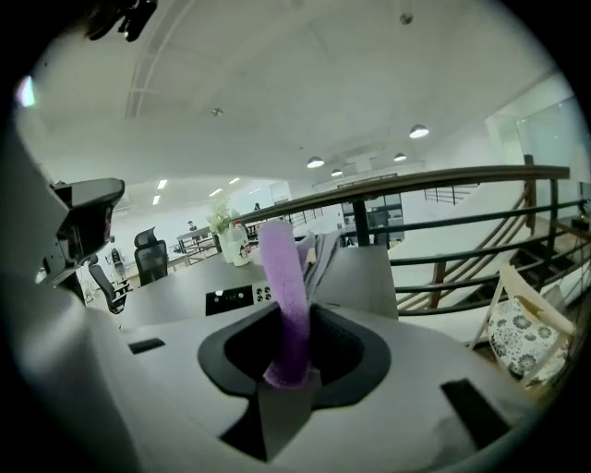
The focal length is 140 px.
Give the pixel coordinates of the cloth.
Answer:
[283, 296]

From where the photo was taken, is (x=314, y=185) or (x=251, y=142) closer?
(x=251, y=142)

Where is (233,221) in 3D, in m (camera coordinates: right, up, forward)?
(-0.357, 0.070, 0.750)

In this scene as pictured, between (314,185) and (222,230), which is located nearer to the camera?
(222,230)

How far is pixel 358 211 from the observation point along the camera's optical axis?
651 millimetres

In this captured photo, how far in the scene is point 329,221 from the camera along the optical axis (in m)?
8.036

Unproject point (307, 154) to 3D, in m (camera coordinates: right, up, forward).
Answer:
(0.429, 3.161, 5.167)

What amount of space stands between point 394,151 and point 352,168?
6.606ft

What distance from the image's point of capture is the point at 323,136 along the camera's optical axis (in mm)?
4062

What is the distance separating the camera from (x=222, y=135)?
2689 mm

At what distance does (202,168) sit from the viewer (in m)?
2.696

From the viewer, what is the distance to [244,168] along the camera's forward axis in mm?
3573

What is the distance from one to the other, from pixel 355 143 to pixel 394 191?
18.336 feet

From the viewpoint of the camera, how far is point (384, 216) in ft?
22.037

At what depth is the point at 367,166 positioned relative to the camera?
5.194 meters

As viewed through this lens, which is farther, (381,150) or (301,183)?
(301,183)

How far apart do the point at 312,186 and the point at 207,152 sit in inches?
222.25

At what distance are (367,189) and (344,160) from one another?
245.03 inches
